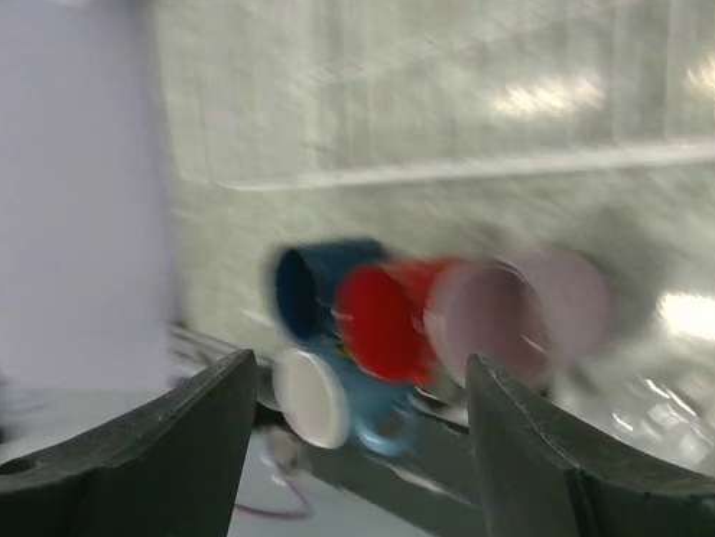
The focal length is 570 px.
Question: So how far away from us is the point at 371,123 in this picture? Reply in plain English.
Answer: 51.4 centimeters from the camera.

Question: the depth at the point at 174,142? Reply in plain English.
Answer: It's roughly 81.7 centimeters from the lens.

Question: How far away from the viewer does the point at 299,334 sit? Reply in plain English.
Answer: Estimated at 51.6 centimeters.

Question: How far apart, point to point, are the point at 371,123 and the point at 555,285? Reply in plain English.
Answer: Estimated: 25.6 centimeters.

